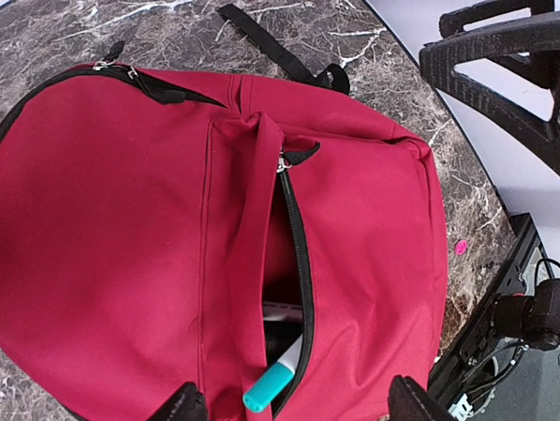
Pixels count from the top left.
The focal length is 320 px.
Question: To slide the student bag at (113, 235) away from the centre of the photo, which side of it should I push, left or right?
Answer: right

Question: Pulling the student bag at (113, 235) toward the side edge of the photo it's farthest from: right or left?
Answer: right

